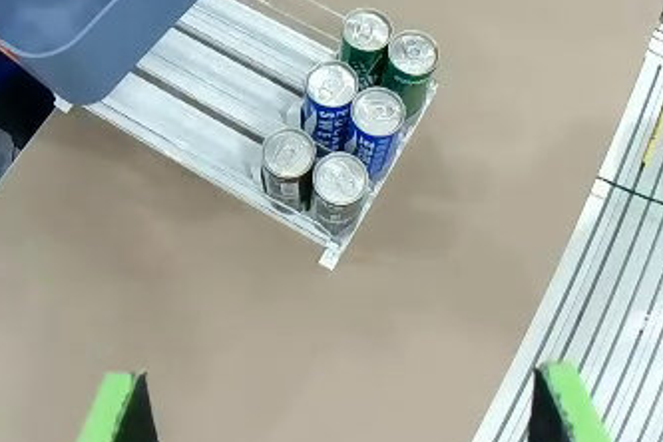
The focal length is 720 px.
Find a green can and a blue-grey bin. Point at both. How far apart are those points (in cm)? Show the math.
Green can: pixel (413, 50), depth ≈ 70.2 cm
Blue-grey bin: pixel (82, 36), depth ≈ 50.7 cm
Gap across the image ≈ 26.4 cm
Depth gap = 70.2 - 50.7 = 19.5 cm
Distance = √(gap across the image² + depth gap²) = √(26.4² + 19.5²) = 32.8 cm
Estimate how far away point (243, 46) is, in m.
0.846
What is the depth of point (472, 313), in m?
0.750
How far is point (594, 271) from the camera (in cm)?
91.5
